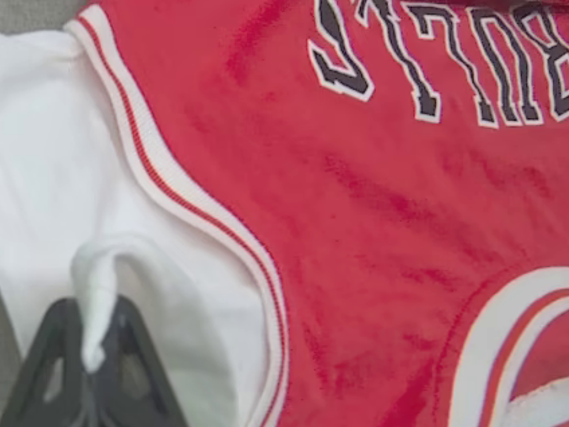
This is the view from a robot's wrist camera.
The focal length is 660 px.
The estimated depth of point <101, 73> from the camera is 182 millimetres.
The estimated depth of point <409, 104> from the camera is 267 millimetres.
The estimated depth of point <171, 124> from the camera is 195 millimetres.
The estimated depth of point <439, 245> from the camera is 252 millimetres.
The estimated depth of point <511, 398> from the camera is 251 millimetres.
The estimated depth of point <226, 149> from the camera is 208 millimetres.
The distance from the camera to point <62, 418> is 72 millimetres.
